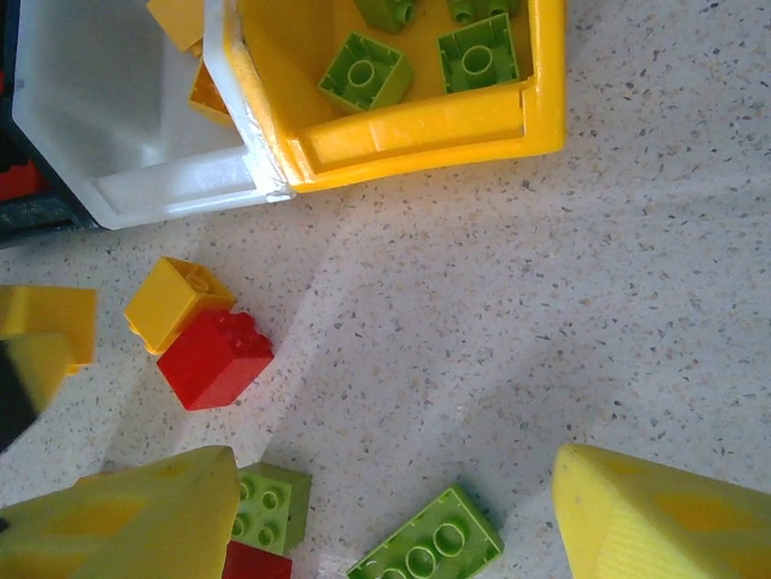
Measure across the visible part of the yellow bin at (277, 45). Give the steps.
Real size ≈ 13.2 cm
Edge pixels: (223, 95), (565, 95)
Size in the image = 565 - 223 = 342 px
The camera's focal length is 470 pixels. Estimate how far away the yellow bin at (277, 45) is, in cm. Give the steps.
Depth = focal length × real size / size in the image = 470 × 13.2 / 342 = 18.1 cm
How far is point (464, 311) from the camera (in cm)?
21.4
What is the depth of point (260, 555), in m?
0.226
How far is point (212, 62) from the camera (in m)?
0.182
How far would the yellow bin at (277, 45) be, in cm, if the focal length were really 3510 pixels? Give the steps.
Depth = focal length × real size / size in the image = 3510 × 13.2 / 342 = 135.5 cm
